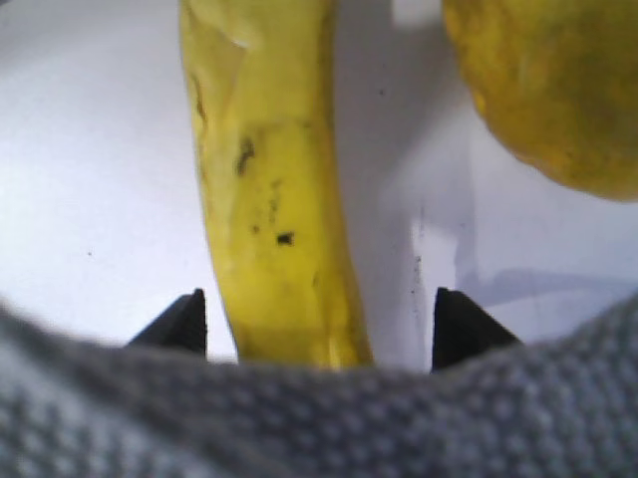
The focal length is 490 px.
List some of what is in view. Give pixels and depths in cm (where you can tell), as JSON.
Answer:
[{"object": "pear", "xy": [558, 90]}, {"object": "banana", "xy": [270, 199], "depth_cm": 10.2}]

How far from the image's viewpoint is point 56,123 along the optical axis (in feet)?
0.467

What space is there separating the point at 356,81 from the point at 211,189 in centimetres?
5.3

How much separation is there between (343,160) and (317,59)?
4.2 cm

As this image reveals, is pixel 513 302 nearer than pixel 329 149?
No

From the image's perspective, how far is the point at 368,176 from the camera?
5.49 inches

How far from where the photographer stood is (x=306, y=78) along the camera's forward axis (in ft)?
0.327

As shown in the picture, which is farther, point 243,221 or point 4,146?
point 4,146

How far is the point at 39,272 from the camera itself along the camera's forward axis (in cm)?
15.3

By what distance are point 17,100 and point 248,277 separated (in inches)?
3.64

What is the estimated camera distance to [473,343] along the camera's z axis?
9.3 centimetres

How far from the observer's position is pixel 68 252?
0.494 ft

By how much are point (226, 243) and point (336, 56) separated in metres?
0.060

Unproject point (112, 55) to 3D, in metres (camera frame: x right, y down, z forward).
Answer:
(-0.058, -0.046, 0.137)

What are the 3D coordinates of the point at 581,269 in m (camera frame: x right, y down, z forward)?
(0.074, 0.014, 0.141)

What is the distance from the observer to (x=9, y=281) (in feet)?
0.507

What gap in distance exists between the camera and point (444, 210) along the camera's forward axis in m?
0.140
